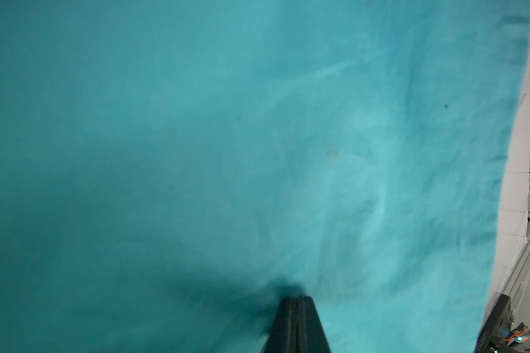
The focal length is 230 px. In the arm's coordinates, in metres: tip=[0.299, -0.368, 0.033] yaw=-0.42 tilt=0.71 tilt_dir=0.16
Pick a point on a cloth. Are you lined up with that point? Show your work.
Cloth: pixel (272, 134)
Spot straight below the gripper: (287, 304)
Offset right in the image ≈ -0.013 m
Offset up in the image ≈ 0.065 m
Image right, in the arm's axes = (cos(yaw), sin(yaw)) = (cos(-0.42), sin(-0.42)) = (0.913, -0.408)
Image up, in the arm's axes = (-sin(yaw), cos(yaw)) = (0.408, 0.913)
Move = offset right × image right + offset up × image up = -0.013 × (0.913, -0.408) + 0.065 × (0.408, 0.913) = (0.015, 0.065) m
Goal = tip + move = (0.299, -0.368) + (0.015, 0.065) = (0.314, -0.303) m
Distance to move = √(0.015² + 0.065²) = 0.067 m
Lined up (within 0.02 m)? 0.067 ≥ 0.02, so no
